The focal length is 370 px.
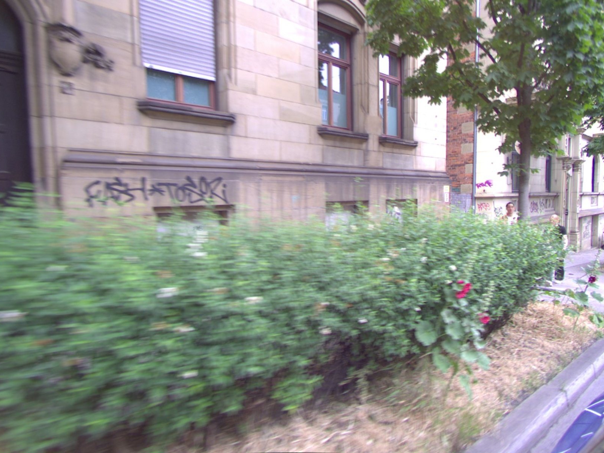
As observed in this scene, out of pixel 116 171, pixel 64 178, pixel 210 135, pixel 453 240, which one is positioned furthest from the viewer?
pixel 210 135

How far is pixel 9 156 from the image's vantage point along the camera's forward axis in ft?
12.9

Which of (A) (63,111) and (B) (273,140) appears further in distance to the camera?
(B) (273,140)

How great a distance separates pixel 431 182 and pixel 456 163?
4125mm

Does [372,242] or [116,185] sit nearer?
[372,242]

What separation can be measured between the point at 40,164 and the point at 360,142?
5056 millimetres

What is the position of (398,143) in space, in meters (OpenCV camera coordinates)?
(2.02, -1.67, 7.86)

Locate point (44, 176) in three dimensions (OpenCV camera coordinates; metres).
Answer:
(-2.72, -0.51, 3.90)

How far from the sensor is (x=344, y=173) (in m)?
6.66

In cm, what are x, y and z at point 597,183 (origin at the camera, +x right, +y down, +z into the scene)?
(1571, -220, 2021)

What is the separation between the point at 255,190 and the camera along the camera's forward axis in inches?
214

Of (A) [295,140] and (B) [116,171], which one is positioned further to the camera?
(A) [295,140]

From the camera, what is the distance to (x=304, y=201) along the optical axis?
6.08 m

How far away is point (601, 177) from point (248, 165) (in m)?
22.3

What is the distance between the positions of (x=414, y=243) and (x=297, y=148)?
12.4ft

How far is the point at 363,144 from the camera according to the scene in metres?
7.15

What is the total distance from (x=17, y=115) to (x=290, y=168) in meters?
3.47

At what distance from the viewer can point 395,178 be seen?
7.67 meters

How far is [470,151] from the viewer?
1170 cm

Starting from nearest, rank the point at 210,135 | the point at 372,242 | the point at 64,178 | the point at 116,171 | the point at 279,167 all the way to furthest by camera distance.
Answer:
the point at 372,242
the point at 64,178
the point at 116,171
the point at 210,135
the point at 279,167

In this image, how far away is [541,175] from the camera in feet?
45.1

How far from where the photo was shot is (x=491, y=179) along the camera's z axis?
11.3 meters

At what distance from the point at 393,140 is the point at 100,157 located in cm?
549
